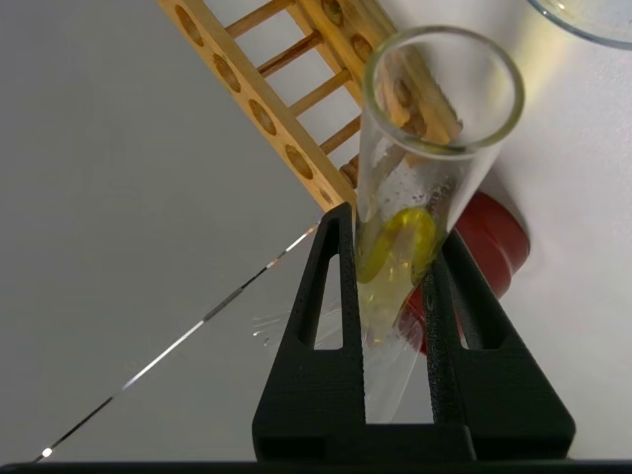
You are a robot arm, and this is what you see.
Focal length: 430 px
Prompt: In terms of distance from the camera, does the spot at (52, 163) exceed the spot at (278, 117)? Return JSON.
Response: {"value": true}

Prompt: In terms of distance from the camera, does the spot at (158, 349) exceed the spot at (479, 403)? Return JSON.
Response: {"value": true}

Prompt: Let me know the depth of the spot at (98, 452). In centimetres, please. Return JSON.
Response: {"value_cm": 38.4}

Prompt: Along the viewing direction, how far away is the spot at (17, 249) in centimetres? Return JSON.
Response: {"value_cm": 37.7}

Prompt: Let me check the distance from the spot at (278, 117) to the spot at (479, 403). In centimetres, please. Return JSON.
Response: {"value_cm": 17.4}

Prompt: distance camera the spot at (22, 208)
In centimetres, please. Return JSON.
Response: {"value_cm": 38.0}

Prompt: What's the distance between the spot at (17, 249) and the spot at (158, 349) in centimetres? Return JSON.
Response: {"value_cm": 14.4}

